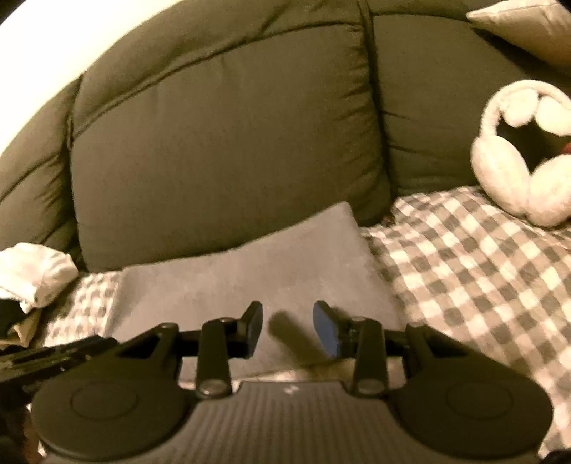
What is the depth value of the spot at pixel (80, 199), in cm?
35.0 centimetres.
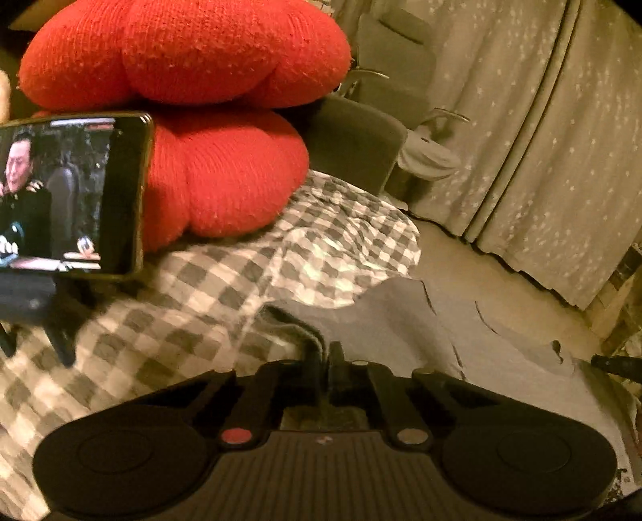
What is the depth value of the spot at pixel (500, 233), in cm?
157.3 centimetres.
